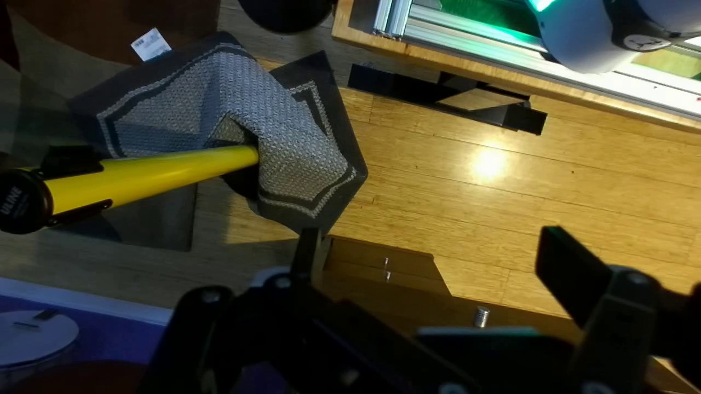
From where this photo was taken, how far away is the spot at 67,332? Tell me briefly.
The spot at 67,332 has a depth from the camera of 114.4 cm.
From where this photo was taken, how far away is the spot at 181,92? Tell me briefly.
The spot at 181,92 has a depth from the camera of 124.8 cm.
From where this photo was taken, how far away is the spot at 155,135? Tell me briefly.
The spot at 155,135 has a depth from the camera of 127.6 cm.
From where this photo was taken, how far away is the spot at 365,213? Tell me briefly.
The spot at 365,213 has a depth from the camera of 140.8 cm.
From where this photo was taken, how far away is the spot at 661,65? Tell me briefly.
The spot at 661,65 has a depth from the camera of 51.7 cm.
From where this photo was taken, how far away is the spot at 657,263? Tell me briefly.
The spot at 657,263 has a depth from the camera of 141.1 cm.
